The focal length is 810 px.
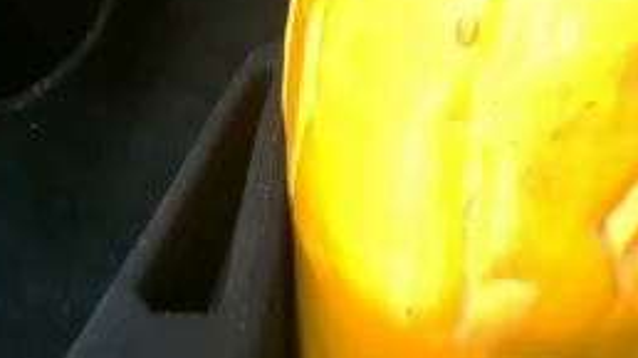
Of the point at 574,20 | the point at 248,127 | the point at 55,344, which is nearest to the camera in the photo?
the point at 574,20

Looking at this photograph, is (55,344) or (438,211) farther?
(55,344)

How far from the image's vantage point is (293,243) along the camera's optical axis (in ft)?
0.321

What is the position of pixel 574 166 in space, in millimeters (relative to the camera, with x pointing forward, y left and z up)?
(80, -26, 1)

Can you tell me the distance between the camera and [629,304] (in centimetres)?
8.2

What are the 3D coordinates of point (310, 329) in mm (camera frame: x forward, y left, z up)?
(95, 1, -17)

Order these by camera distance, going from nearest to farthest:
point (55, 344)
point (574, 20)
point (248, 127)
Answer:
point (574, 20) → point (248, 127) → point (55, 344)

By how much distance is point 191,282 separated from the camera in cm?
9.5

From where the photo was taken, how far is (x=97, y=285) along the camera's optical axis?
4.98 inches

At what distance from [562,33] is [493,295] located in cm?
2.8

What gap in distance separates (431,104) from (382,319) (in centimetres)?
2.4

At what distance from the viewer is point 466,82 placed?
8.3cm

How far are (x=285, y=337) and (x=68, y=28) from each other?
49mm

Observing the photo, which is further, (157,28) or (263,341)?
(157,28)

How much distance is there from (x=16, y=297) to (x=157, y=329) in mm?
51

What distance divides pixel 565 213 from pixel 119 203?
0.070 m

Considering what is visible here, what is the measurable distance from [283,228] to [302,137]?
11mm

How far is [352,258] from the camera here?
0.089 meters

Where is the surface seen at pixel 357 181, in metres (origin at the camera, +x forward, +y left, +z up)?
(0.089, -0.005, 0.000)

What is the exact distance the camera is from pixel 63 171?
0.126 m

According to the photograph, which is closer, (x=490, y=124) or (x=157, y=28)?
(x=490, y=124)

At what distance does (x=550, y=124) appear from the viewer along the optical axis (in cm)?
8.0

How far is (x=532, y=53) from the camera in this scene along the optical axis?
0.081 m
